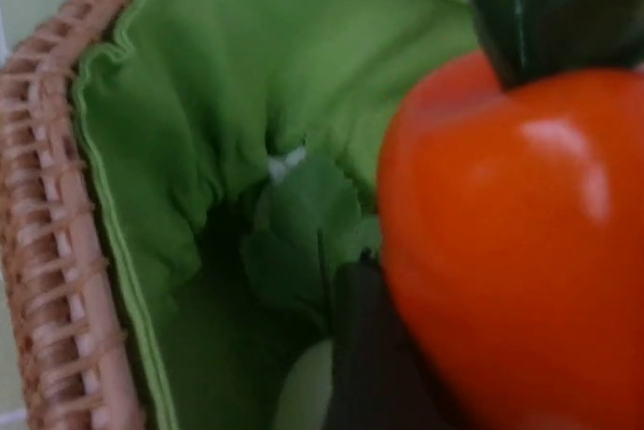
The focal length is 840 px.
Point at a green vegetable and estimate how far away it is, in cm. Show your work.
Position in the image: (313, 233)
Opposite edges: (275, 308), (341, 170)
Span in the image = √((341 − 275)² + (308 − 170)²) = 153 px
Actual span ≈ 4.6 cm
Depth = focal length × actual span ÷ span in the image = 840 × 4.6 ÷ 153 = 25.3 cm
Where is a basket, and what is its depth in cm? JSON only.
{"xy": [86, 406], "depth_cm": 14.3}
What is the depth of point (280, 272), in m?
0.253
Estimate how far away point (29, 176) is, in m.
0.170
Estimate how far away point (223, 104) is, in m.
0.235
